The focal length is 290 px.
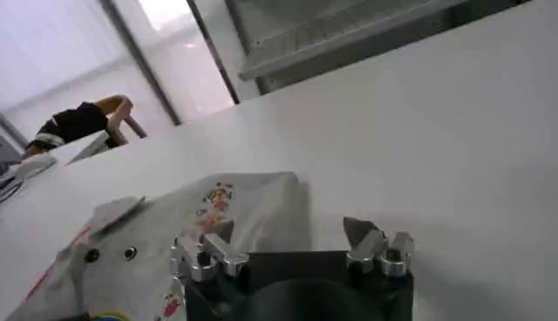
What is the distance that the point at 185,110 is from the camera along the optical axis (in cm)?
191.0

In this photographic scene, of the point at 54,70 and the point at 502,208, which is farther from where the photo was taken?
the point at 54,70

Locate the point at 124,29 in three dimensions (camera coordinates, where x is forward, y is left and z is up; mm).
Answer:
(1647, 912, 787)

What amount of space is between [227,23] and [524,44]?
1.307m

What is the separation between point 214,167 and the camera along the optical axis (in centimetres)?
42.3

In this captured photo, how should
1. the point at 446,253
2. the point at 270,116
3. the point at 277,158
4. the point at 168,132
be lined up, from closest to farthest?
the point at 446,253
the point at 277,158
the point at 270,116
the point at 168,132

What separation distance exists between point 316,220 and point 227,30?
141.3 cm

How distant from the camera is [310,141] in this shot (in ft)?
1.252

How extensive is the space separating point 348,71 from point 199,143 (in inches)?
12.08

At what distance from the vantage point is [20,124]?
2.088 metres

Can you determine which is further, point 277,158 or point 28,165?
point 28,165

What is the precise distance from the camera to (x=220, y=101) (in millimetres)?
1847

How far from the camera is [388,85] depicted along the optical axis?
43.3 centimetres

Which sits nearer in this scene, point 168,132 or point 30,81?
point 168,132

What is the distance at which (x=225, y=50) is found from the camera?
151.4 cm

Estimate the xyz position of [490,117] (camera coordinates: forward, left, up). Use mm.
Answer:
(291, -212, 49)

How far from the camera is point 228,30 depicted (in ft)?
4.687

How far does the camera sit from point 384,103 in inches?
15.42

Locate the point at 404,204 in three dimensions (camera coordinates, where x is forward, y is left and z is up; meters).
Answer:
(0.242, -0.102, -0.032)

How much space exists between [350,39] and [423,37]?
20.94 inches

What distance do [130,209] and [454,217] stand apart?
36.4 cm

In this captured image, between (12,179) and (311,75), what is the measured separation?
3.997 feet

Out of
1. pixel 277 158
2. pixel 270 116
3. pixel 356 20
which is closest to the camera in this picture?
pixel 277 158
